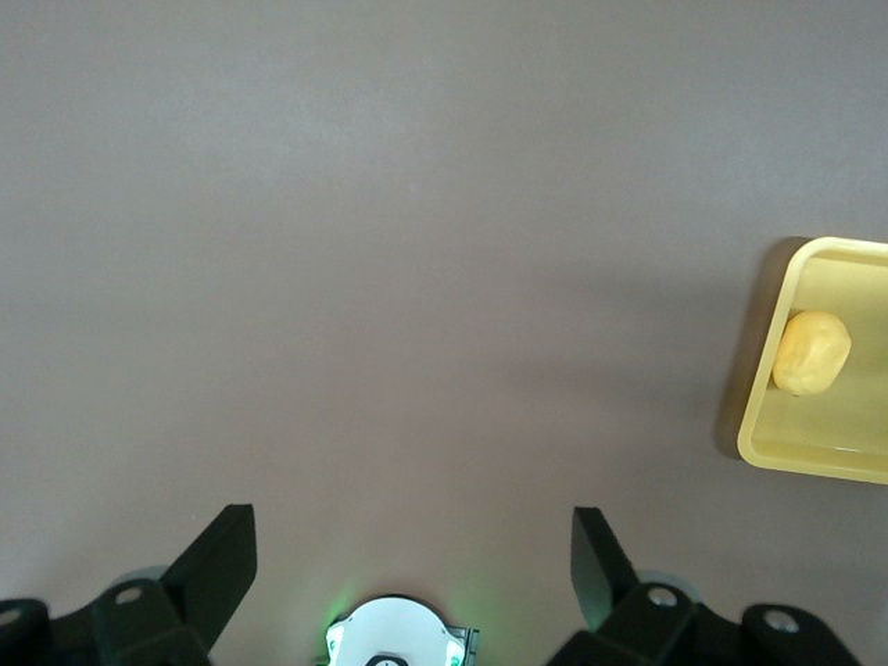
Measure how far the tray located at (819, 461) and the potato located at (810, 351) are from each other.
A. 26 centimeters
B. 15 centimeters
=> B
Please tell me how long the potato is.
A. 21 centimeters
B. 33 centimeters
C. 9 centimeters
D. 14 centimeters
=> C
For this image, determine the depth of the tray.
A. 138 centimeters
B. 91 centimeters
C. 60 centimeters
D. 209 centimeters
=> C
